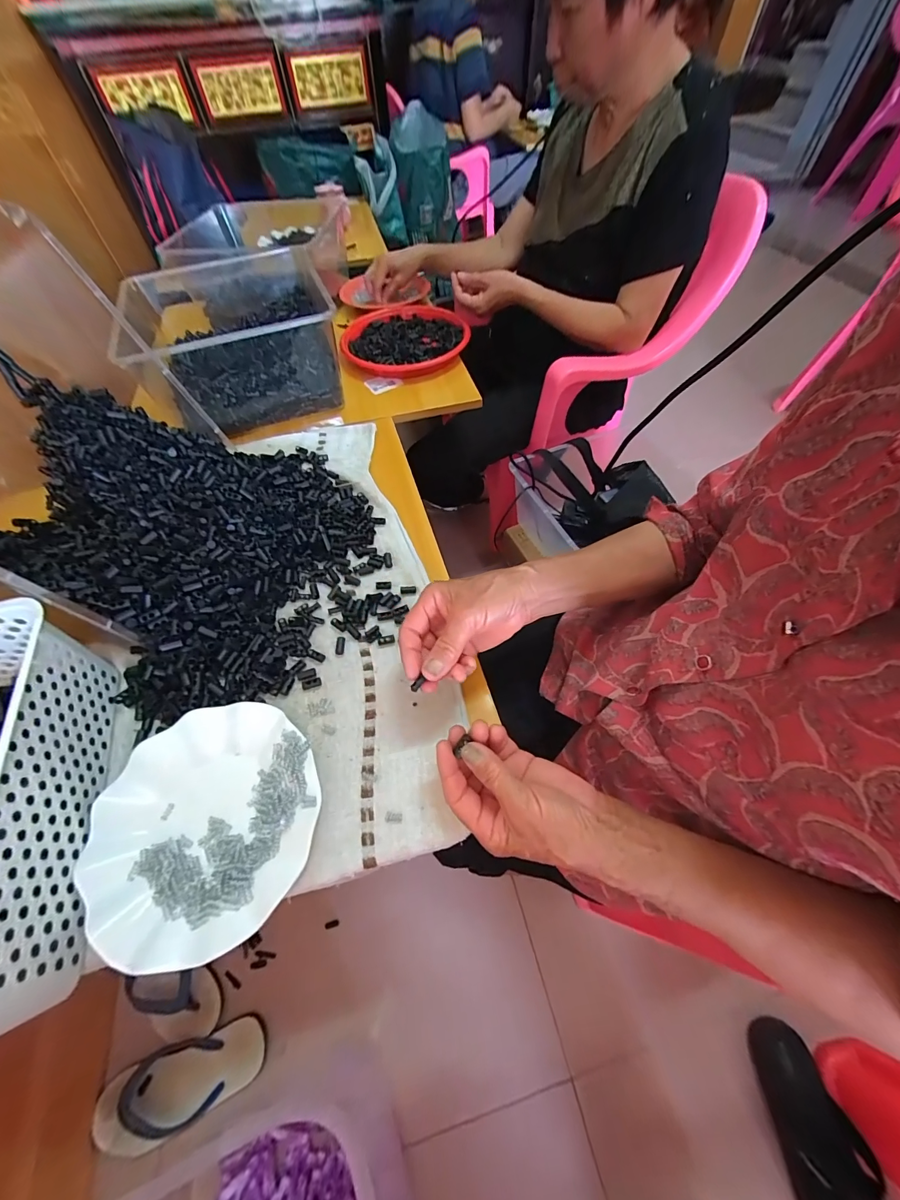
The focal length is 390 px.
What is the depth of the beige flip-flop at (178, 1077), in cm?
58.2
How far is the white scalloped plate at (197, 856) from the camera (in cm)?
33.1
